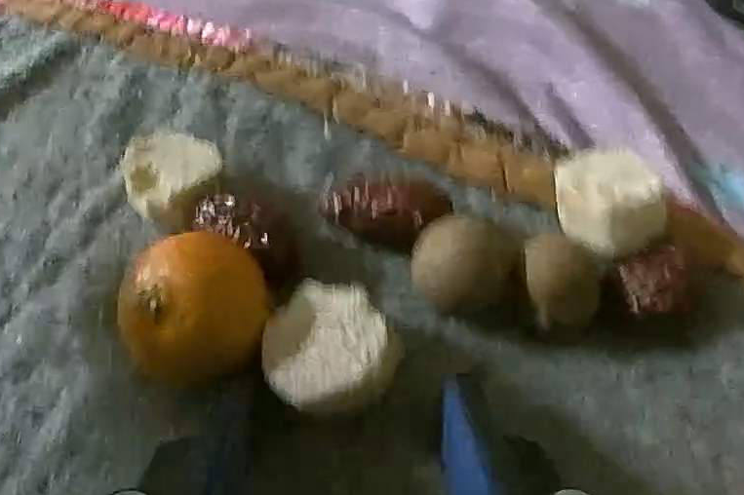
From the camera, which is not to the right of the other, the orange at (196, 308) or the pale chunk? The orange.
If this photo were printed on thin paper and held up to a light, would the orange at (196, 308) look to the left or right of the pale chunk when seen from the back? Right.
